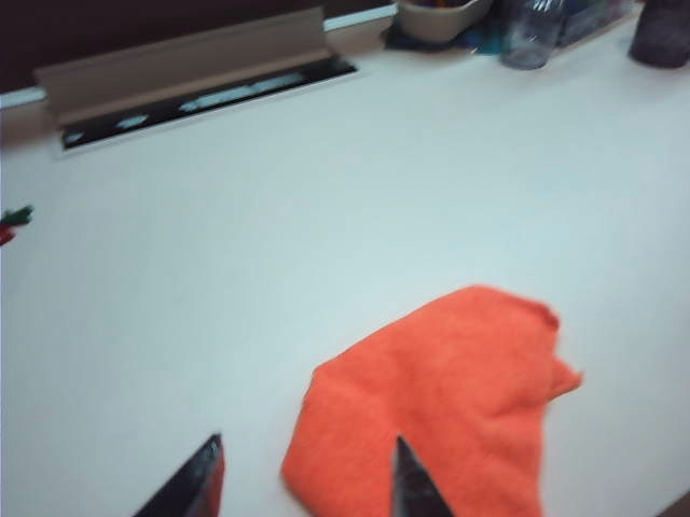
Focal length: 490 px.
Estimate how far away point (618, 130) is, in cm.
53.6
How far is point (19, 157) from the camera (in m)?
0.523
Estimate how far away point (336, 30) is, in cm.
73.9
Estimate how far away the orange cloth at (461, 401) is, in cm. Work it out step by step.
True size ~ 15.5 cm
Endpoints: (303, 401), (550, 401)
Size in pixels = 550 - 303 = 247 px
Depth = focal length * true size / size in pixels = 490 * 15.5 / 247 = 30.7 cm
